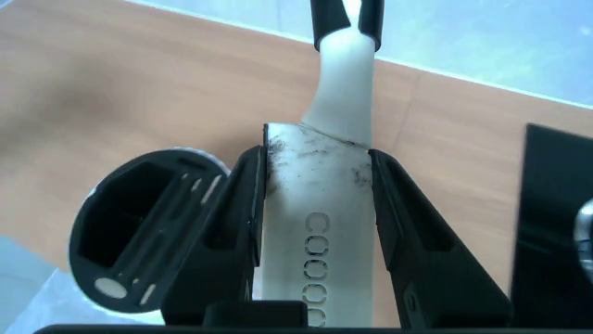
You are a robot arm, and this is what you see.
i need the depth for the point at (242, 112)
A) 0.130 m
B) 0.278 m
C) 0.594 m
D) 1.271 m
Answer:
C)
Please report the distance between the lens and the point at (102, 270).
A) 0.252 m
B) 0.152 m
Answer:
A)
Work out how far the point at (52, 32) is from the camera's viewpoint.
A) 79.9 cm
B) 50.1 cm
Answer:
A)
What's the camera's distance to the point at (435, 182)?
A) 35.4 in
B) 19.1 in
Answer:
B)
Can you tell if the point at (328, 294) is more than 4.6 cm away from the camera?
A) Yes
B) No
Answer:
A)
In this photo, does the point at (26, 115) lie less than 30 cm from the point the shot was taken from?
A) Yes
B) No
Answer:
B)
